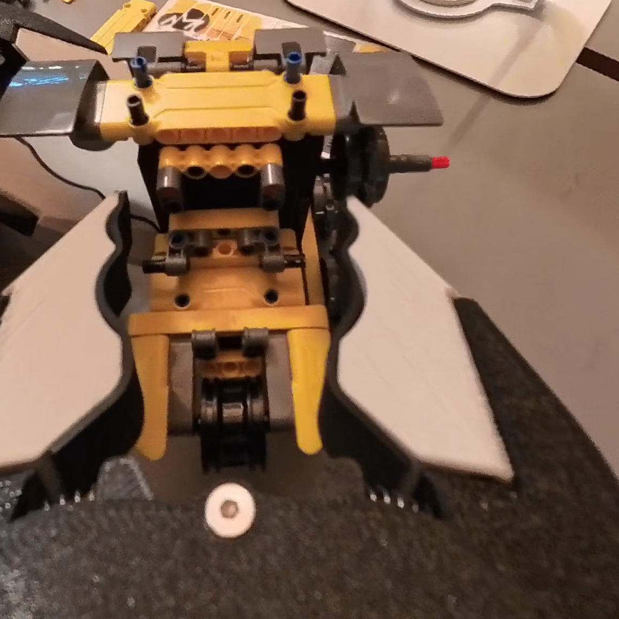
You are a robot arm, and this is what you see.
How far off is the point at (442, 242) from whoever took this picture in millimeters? roughly 256 millimeters
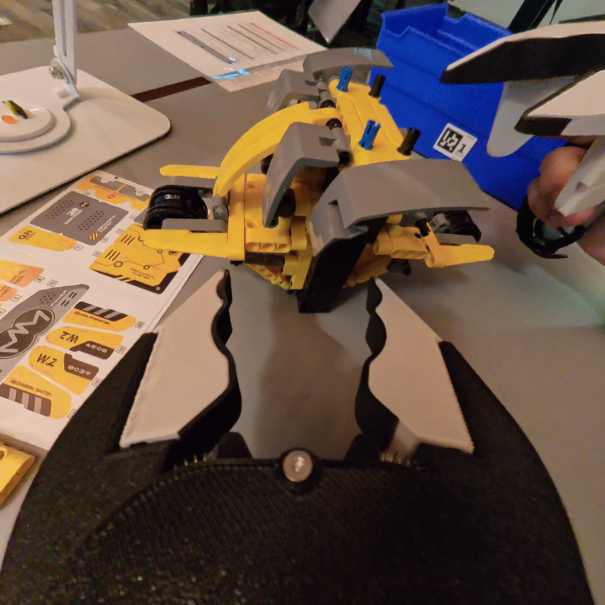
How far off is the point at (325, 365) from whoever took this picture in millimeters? roughly 179 millimeters
